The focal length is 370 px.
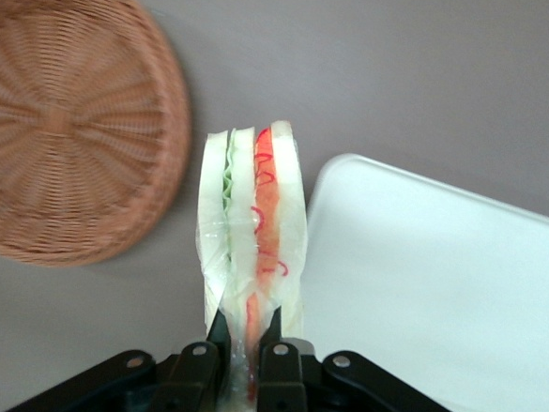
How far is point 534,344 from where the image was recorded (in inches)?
16.40

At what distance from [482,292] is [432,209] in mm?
115

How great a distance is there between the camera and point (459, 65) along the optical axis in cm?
36.6

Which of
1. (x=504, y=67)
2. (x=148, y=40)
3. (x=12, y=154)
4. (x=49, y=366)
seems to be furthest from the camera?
(x=49, y=366)

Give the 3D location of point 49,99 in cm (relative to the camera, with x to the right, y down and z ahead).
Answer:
(-23.5, -11.2, 38.0)

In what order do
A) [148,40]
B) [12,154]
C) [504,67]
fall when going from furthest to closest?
[12,154] > [504,67] > [148,40]

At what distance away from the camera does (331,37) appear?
367 mm

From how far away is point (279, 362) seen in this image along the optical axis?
11.0 cm

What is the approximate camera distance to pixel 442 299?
41.1 centimetres

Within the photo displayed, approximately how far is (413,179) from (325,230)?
0.358ft

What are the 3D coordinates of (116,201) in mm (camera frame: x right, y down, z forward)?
(-171, -5, 397)

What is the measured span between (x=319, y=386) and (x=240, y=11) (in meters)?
0.364

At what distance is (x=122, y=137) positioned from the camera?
383 millimetres

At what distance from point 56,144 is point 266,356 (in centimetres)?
37.6

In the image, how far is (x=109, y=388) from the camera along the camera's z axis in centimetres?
9.9

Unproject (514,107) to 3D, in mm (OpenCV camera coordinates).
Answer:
(249, -102, 371)

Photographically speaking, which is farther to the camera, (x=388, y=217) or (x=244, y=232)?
(x=388, y=217)

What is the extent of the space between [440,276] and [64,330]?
1.479 ft

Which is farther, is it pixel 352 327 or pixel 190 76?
pixel 352 327

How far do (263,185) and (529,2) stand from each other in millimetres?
375

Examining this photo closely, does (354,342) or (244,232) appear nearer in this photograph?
(244,232)

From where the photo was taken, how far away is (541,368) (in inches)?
16.61

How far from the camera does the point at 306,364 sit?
0.382 ft
